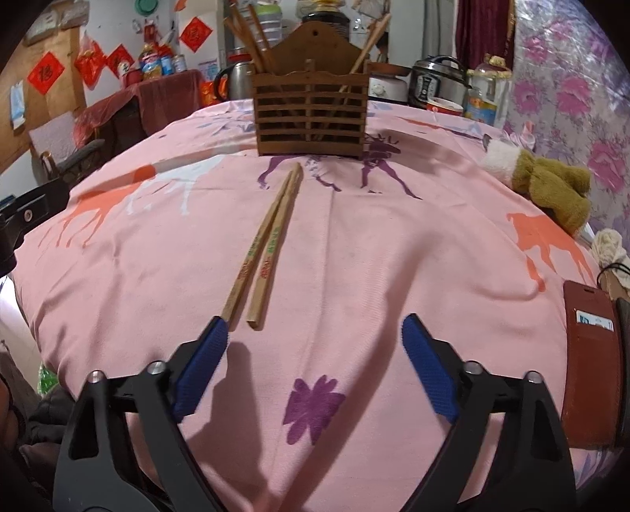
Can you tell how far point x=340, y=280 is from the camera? The depth is 0.150 m.
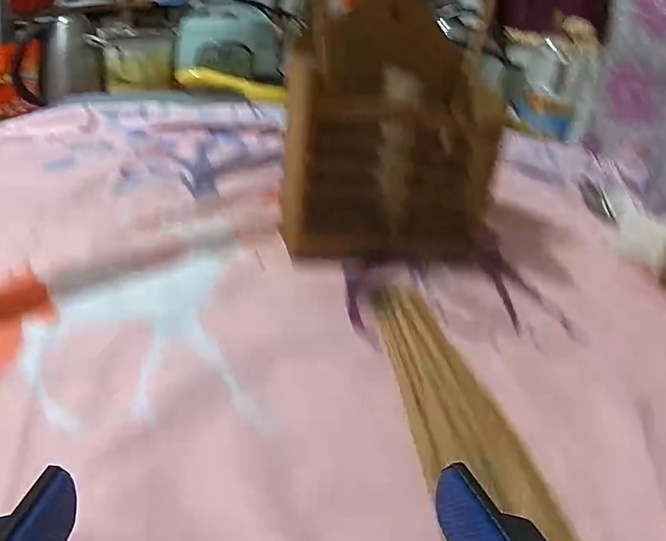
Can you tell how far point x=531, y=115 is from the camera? The depth is 0.828 m.
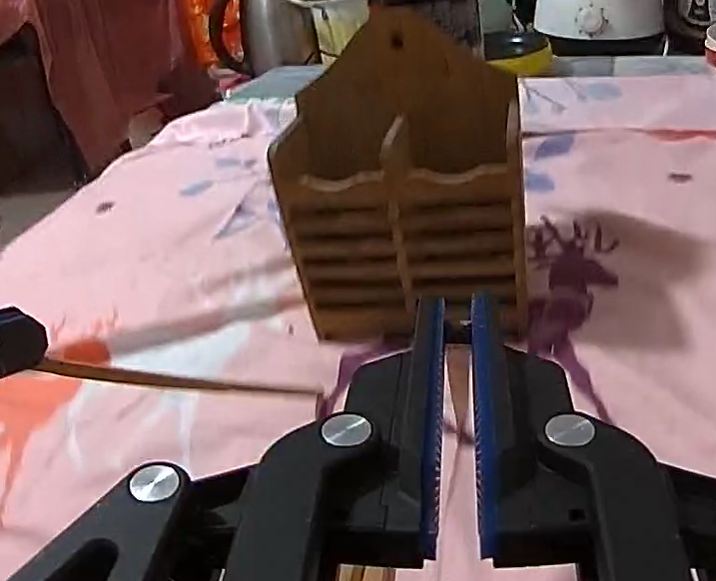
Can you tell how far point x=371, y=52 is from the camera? The depth is 0.353 m.
